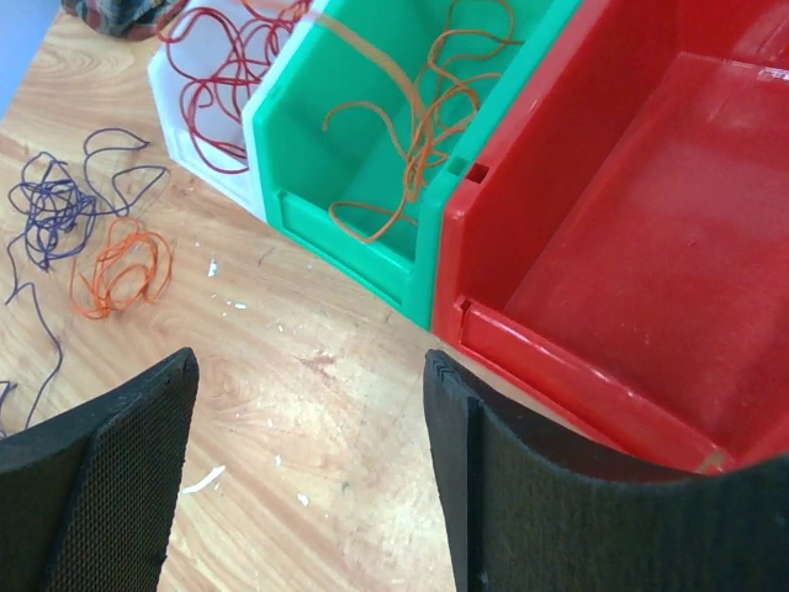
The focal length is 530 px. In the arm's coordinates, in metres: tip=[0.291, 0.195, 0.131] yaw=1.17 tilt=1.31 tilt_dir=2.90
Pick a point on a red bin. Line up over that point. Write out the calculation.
Red bin: at (647, 286)
Where the gripper would land: (452, 422)
Gap right in the picture ≈ 0.089 m
Gap up in the picture ≈ 0.046 m
Picture right, in the arm's axes = (cos(yaw), sin(yaw)) = (cos(1.17), sin(1.17)) = (0.390, 0.921)
Picture up, in the arm's axes = (-sin(yaw), cos(yaw)) = (-0.921, 0.390)
Move = gap right × picture right + gap up × picture up = 0.089 × (0.390, 0.921) + 0.046 × (-0.921, 0.390) = (-0.008, 0.100) m
Target = tip + move = (0.291, 0.195) + (-0.008, 0.100) = (0.283, 0.295) m
Distance to move = √((-0.008)² + 0.100²) = 0.100 m
Lined up before the move (within 0.02 m)? 0.100 ≥ 0.02, so no
